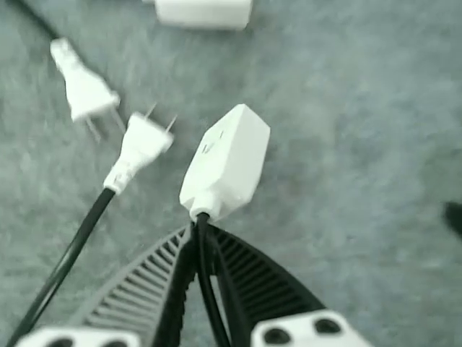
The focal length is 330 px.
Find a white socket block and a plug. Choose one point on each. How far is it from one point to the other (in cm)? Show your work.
White socket block: at (224, 14), depth ≈ 17.3 cm
Plug: at (89, 94), depth ≈ 15.9 cm
Gap across the image ≈ 8.0 cm
Depth gap = 17.3 − 15.9 = 1.4 cm
Distance = √(gap across the image² + depth gap²) = √(8.0² + 1.4²) = 8.1 cm
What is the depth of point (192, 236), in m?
0.119
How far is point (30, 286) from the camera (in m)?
0.155
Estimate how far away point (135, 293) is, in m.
0.088
